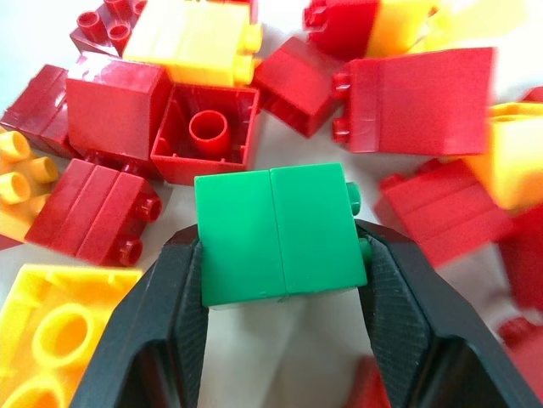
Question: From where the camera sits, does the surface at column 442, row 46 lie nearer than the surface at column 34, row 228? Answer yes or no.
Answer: No

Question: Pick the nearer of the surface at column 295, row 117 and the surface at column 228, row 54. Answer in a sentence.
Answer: It looks like the surface at column 228, row 54 is nearer.

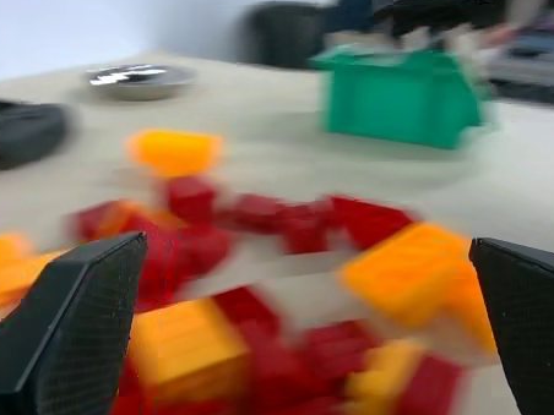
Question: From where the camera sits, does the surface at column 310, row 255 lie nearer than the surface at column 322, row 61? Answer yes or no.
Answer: Yes

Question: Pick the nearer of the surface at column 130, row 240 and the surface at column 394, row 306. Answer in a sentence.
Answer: It looks like the surface at column 130, row 240 is nearer.

